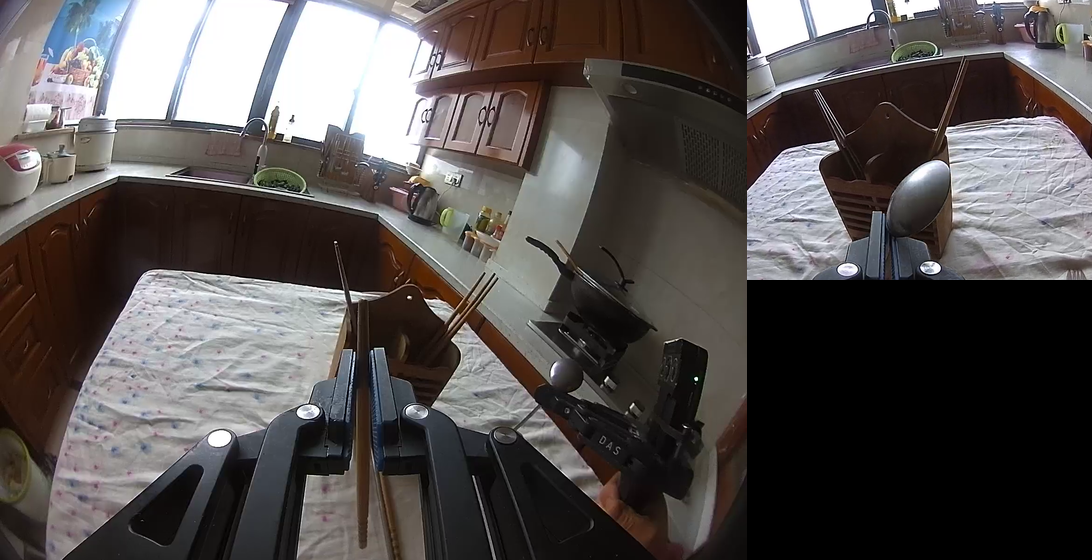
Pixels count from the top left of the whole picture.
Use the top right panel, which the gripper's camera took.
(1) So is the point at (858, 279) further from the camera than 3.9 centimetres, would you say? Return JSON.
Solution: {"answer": true}
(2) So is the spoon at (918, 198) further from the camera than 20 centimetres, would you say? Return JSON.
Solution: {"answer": false}
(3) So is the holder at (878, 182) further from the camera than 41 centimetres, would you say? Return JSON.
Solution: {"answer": false}
